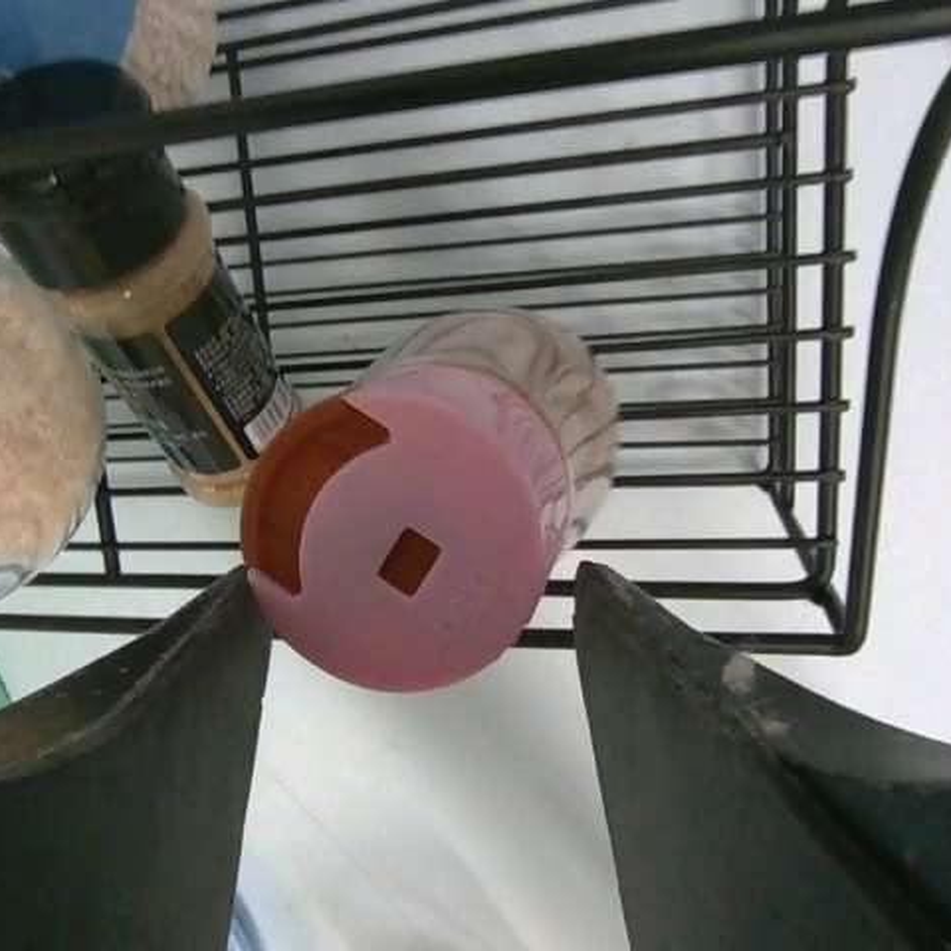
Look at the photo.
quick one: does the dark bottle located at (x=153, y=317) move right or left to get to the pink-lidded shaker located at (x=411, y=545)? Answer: right
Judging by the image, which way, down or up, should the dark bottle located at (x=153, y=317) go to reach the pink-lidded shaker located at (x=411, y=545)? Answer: down
